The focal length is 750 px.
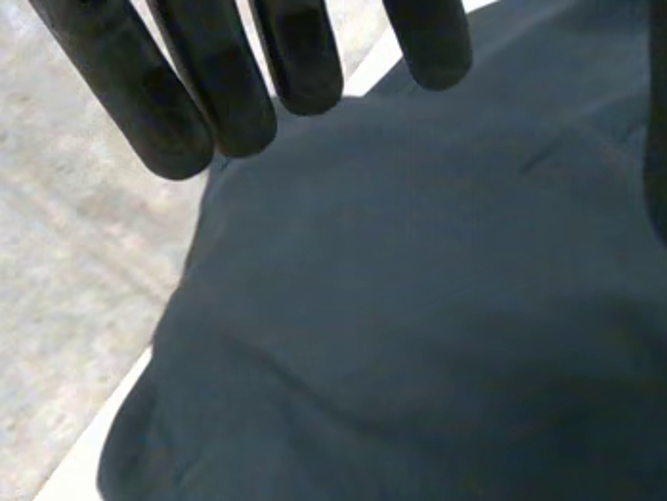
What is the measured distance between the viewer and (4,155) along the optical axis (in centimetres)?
63.3

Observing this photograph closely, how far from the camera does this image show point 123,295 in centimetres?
68.0

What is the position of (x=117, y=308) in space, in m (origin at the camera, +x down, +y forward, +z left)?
(0.051, 0.678, 0.189)

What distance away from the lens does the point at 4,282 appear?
0.633 meters

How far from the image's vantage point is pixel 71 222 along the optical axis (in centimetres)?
65.9

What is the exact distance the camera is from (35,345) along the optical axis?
2.112 feet

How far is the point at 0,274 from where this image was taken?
0.631 m

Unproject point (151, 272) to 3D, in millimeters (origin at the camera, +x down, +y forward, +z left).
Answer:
(19, 693, 163)

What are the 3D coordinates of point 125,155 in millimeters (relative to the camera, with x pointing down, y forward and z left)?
(-85, 681, 185)

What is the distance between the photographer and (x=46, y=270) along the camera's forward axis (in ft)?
2.127

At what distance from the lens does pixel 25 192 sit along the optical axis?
0.641 meters

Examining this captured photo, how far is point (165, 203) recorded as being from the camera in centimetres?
69.9
